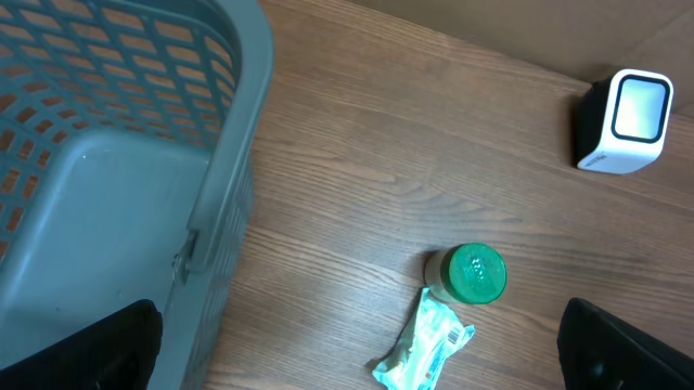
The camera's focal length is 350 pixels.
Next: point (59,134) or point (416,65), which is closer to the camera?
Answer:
Point (59,134)
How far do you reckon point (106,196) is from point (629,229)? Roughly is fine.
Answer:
69 cm
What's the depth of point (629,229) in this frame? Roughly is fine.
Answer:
50 cm
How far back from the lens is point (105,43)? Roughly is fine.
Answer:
27 cm
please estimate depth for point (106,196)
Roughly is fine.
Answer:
41 cm
